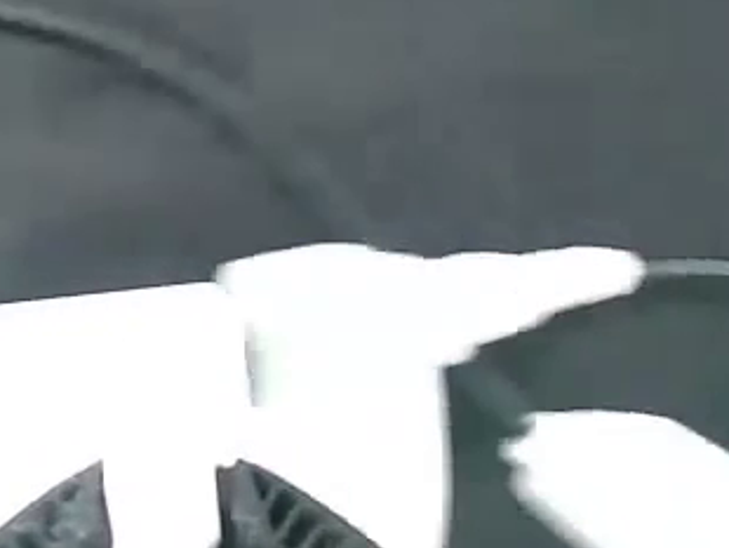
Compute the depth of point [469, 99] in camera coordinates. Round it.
About 18 centimeters
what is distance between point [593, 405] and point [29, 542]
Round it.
About 12 centimeters
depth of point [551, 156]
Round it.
About 19 centimeters
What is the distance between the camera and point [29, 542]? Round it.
About 11 centimeters
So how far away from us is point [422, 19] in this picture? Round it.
About 18 centimeters
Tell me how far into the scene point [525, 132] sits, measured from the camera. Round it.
About 18 centimeters
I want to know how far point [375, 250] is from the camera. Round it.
About 18 centimeters
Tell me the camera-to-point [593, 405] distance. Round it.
About 20 centimeters
